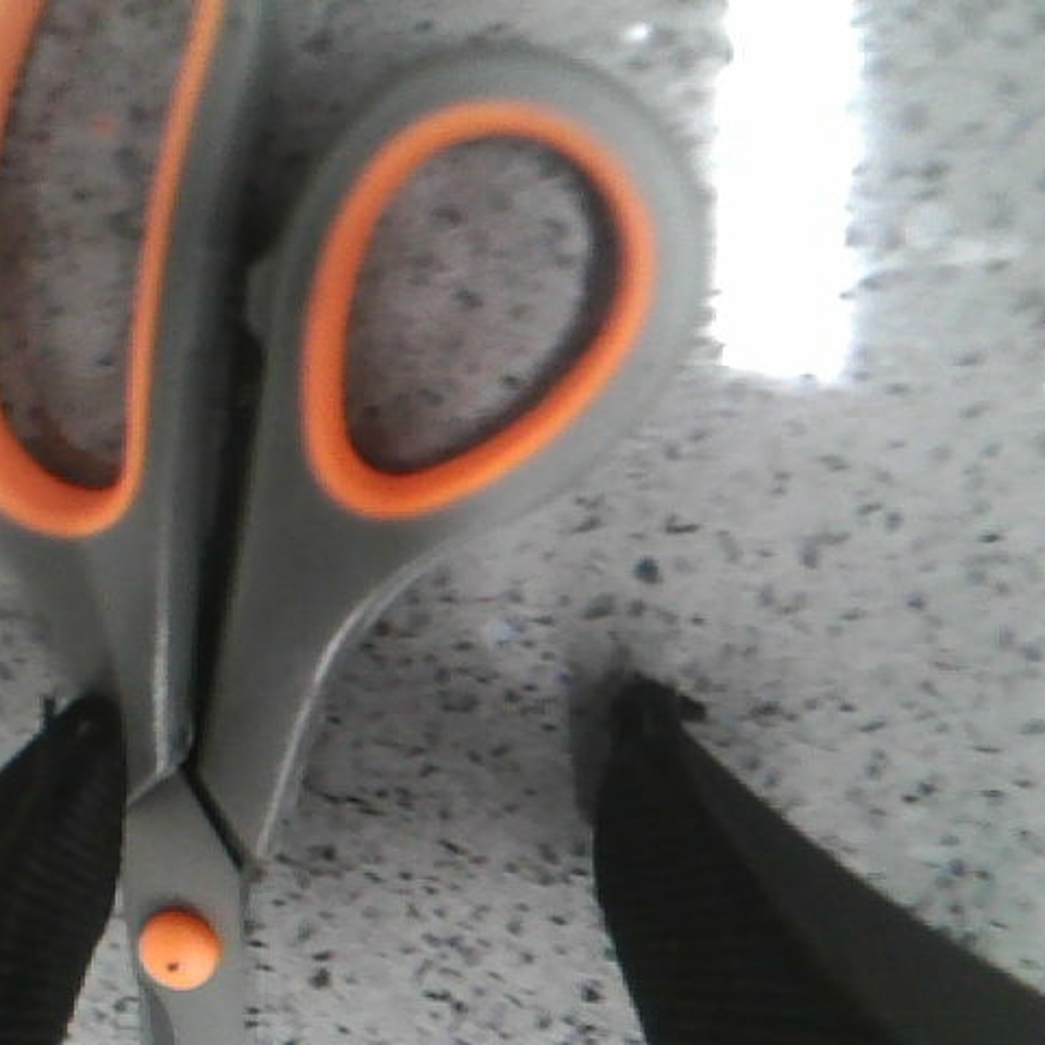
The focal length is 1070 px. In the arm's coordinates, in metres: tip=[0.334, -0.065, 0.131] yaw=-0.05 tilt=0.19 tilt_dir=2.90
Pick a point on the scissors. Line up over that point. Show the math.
Scissors: pixel (216, 658)
Going straight down, the gripper lands at: (382, 712)
Gap right in the image: about -0.018 m
Gap up in the image: about 0.008 m
Image right, in the arm's axes = (cos(yaw), sin(yaw)) = (cos(-0.05), sin(-0.05)) = (0.999, -0.050)
Image up, in the arm's axes = (-sin(yaw), cos(yaw)) = (0.050, 0.999)
Move = gap right * image right + gap up * image up = -0.018 * (0.999, -0.050) + 0.008 * (0.050, 0.999) = (-0.018, 0.009) m
Target = tip + move = (0.334, -0.065) + (-0.018, 0.009) = (0.316, -0.056) m
Length of the move = sqrt((-0.018)^2 + 0.009^2) = 0.02012 m
Lined up before moving (within 0.02 m)? 0.02012 >= 0.02, so no
